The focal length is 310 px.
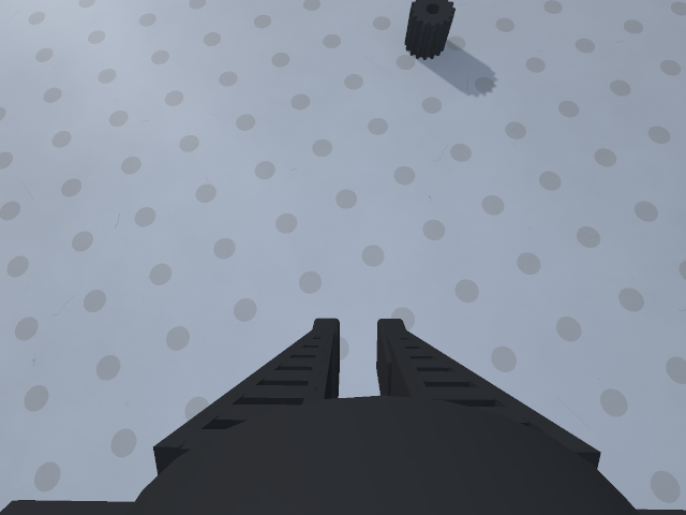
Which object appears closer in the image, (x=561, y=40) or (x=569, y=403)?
(x=569, y=403)

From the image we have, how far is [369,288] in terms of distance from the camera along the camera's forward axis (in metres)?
0.172

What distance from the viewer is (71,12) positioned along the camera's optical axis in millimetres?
235

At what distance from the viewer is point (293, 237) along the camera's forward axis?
181 mm

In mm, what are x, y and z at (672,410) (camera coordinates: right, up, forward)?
(159, -74, 152)

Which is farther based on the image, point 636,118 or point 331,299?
point 636,118

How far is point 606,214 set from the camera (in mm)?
179

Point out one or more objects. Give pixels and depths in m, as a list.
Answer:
- gear [429,27]: 0.193 m

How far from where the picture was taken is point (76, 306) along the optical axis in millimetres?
175

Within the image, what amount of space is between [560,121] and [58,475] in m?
0.337

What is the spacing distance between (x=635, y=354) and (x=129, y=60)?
1.172 feet

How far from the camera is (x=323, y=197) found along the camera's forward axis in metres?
0.188

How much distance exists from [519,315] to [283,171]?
0.515ft

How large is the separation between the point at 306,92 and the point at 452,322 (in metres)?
0.171

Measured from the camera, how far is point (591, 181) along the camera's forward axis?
185 millimetres

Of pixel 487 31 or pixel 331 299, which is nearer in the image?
pixel 331 299

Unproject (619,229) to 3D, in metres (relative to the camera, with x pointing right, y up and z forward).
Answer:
(0.155, 0.016, 0.176)

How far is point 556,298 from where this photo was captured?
6.59 inches
